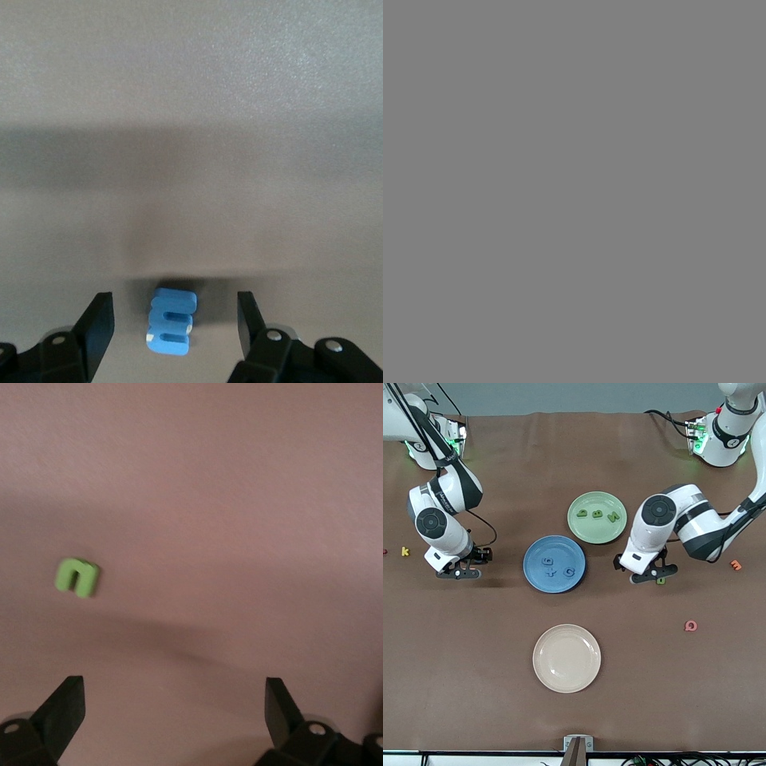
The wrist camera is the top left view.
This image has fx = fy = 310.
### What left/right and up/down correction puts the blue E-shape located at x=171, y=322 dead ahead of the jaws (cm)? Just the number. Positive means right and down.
[-0.1, +0.5]

